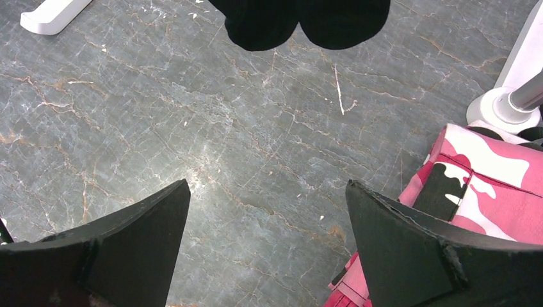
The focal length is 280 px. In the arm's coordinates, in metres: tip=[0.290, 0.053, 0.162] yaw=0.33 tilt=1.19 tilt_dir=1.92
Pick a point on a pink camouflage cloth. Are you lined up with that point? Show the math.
Pink camouflage cloth: at (474, 187)
Where the gripper would land if lowered straight down: (272, 212)
Gap right in the image ≈ 0.175 m
Gap up in the image ≈ 0.016 m
Image right, in the arm's axes = (cos(yaw), sin(yaw)) = (cos(0.33), sin(0.33)) = (0.946, 0.324)
Image up, in the arm's axes = (-sin(yaw), cos(yaw)) = (-0.324, 0.946)
Move = gap right × image right + gap up × image up = 0.175 × (0.946, 0.324) + 0.016 × (-0.324, 0.946) = (0.160, 0.072) m
Goal = tip + move = (0.290, 0.053) + (0.160, 0.072) = (0.450, 0.125) m
Length of the move = √(0.160² + 0.072²) = 0.175 m
Lined up (within 0.02 m)? 0.175 ≥ 0.02, so no
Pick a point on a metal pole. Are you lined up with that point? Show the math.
Metal pole: at (526, 97)
Where the gripper would land if lowered straight down: (272, 212)
Gap right in the image ≈ 0.243 m
Gap up in the image ≈ 0.103 m
Image right, in the arm's axes = (cos(yaw), sin(yaw)) = (cos(0.33), sin(0.33)) = (0.946, 0.324)
Image up, in the arm's axes = (-sin(yaw), cos(yaw)) = (-0.324, 0.946)
Move = gap right × image right + gap up × image up = 0.243 × (0.946, 0.324) + 0.103 × (-0.324, 0.946) = (0.197, 0.176) m
Goal = tip + move = (0.290, 0.053) + (0.197, 0.176) = (0.487, 0.229) m
Length of the move = √(0.197² + 0.176²) = 0.264 m
Lined up (within 0.02 m)? 0.264 ≥ 0.02, so no
